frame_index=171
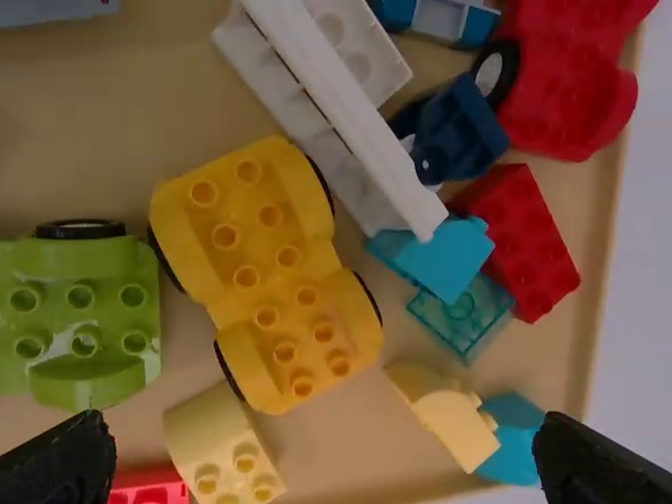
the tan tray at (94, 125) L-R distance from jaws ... 0.079 metres left
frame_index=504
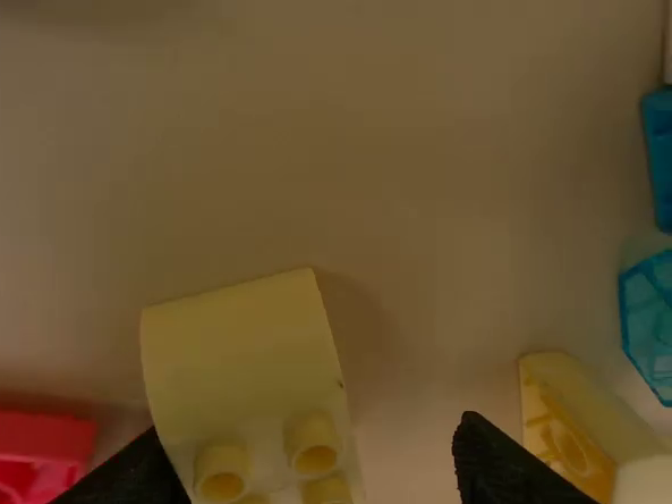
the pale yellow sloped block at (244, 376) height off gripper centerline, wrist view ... 0.027 metres up
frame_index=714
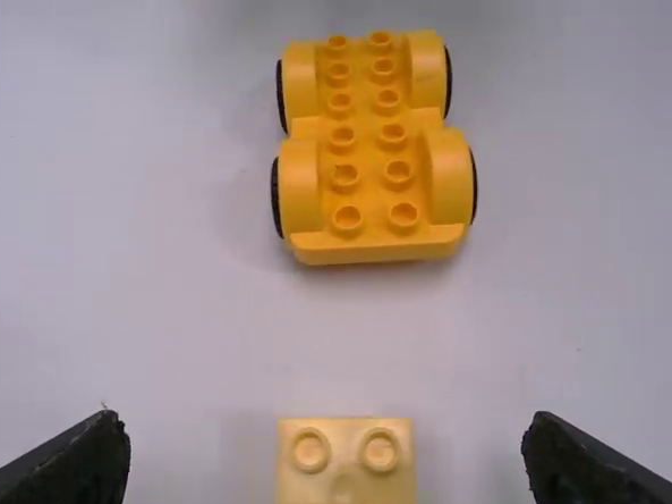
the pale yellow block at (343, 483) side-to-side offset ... 0.005 metres right
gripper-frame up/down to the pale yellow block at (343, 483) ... 0.011 metres down
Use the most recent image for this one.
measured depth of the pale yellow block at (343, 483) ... 0.097 metres
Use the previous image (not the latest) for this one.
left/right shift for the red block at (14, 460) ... 0.054 metres left
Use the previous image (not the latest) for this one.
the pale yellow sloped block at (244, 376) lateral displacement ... 0.013 metres left
